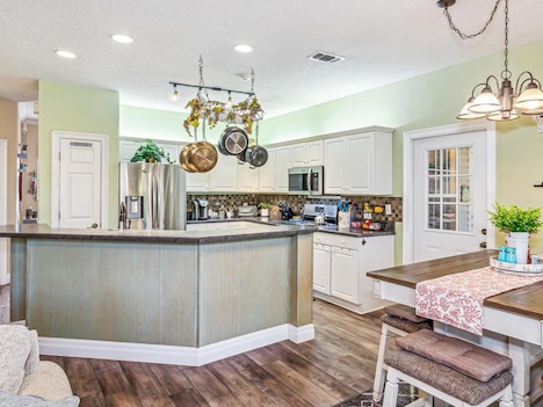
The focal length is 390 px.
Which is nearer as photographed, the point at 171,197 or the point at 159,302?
the point at 159,302

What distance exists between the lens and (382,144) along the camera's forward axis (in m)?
4.40

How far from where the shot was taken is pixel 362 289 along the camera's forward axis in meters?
4.27

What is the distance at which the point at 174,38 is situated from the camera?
328 centimetres

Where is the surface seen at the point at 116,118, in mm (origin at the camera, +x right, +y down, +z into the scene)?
(-2039, -1129, 5204)

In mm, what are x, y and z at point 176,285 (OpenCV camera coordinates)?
(-747, 652, 3158)

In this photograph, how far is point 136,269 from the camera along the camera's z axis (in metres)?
3.22

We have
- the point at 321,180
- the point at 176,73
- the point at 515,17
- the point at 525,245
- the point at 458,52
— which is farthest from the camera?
the point at 321,180

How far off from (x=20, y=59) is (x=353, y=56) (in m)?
3.28

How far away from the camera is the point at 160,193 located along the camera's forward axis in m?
5.38

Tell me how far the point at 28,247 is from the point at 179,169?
2409 mm

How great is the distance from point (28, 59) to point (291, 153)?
11.0ft

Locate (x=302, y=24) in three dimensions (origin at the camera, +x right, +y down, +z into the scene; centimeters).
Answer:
(24, -140, 294)

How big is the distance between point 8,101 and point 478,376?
21.9 ft

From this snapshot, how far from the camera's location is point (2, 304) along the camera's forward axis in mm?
4912

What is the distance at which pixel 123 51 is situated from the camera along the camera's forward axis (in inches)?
143

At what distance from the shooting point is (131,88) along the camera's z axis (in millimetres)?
4945

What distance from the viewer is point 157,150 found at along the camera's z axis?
18.0 feet

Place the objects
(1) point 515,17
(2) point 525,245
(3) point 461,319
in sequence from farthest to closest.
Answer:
(1) point 515,17
(2) point 525,245
(3) point 461,319

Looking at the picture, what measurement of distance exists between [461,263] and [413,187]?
1.92 metres

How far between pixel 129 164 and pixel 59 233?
221 centimetres

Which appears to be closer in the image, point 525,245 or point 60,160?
point 525,245

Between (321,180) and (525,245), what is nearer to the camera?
(525,245)
